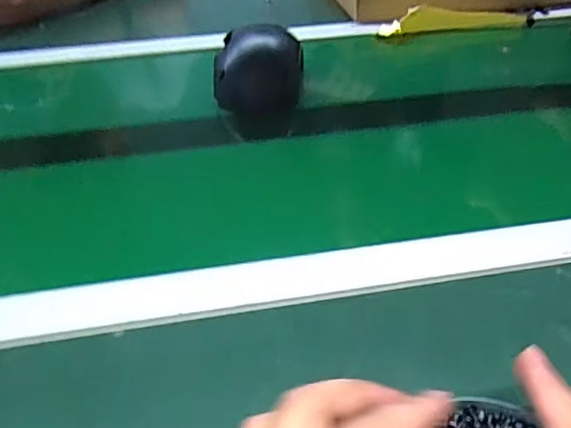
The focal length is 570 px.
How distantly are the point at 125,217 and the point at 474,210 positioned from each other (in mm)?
738

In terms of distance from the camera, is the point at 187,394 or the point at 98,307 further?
the point at 98,307

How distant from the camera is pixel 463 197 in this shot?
4.076 feet

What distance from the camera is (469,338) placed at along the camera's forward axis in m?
0.361

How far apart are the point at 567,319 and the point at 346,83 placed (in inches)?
28.64

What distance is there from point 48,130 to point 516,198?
37.11 inches

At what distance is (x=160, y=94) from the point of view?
120.6 centimetres

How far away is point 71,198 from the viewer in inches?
37.29

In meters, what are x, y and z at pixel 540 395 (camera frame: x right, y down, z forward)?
(0.112, 0.080, 0.251)

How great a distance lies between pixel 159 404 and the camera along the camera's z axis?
12.75 inches

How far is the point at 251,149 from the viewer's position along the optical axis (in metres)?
1.171

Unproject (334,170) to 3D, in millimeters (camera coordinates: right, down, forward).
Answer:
(106, -95, 1244)

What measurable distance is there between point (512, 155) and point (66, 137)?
2.878 feet

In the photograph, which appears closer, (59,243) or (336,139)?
(59,243)

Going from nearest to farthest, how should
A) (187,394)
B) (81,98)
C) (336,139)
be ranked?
(187,394) < (81,98) < (336,139)

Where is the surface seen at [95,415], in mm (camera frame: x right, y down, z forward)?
(-106, 112, 317)

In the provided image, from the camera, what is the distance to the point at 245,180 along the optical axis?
1.181 m

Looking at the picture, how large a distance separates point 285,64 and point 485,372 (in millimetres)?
361

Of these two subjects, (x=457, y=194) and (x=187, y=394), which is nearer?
(x=187, y=394)

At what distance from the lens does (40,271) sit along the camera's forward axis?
902 mm

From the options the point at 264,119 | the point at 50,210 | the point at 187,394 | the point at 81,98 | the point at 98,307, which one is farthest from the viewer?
the point at 81,98

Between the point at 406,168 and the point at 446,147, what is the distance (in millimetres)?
98

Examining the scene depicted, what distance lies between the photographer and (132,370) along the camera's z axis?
336mm
